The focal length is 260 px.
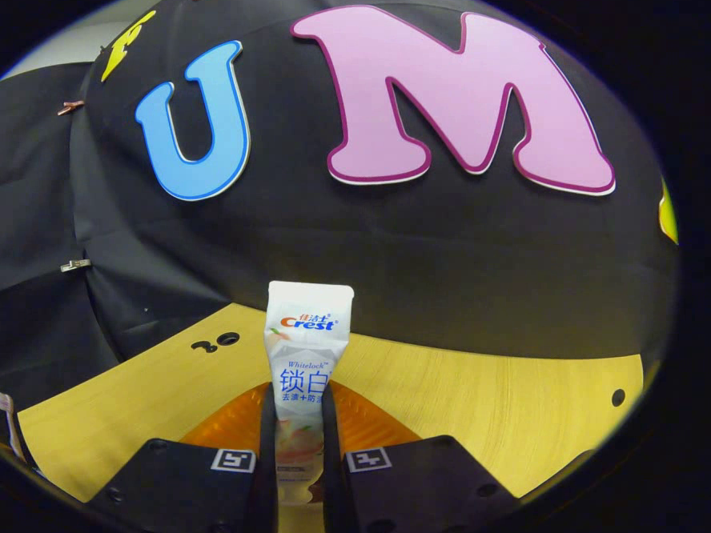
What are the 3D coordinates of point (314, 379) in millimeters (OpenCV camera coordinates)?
(-18, 64, 116)

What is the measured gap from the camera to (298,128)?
28.6 cm

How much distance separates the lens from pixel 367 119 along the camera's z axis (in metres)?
0.250

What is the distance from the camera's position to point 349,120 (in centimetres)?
25.7

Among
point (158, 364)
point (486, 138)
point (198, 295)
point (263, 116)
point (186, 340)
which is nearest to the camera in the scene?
point (486, 138)

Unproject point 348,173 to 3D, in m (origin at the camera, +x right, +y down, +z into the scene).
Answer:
(-0.004, -0.127, 0.293)

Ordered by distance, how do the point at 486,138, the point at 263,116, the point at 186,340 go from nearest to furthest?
the point at 486,138 < the point at 263,116 < the point at 186,340

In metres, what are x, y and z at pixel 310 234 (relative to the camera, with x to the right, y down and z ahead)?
(-0.067, -0.055, 0.379)

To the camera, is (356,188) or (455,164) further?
(356,188)

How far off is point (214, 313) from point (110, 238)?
42.4cm

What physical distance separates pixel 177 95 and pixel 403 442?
0.588m

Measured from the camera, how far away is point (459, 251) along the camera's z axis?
0.315 meters

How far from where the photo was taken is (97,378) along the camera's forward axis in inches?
10.85

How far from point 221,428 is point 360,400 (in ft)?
0.224

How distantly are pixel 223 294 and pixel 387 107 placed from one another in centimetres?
59.0

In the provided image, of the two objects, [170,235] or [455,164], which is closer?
[455,164]

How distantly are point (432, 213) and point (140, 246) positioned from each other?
0.703 metres

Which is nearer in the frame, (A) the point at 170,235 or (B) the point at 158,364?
(B) the point at 158,364

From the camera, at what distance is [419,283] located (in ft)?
1.204

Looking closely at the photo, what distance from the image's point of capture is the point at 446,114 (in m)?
0.220

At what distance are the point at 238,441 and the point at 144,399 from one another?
1.359ft

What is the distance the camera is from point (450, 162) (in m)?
0.252

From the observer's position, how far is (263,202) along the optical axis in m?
0.374
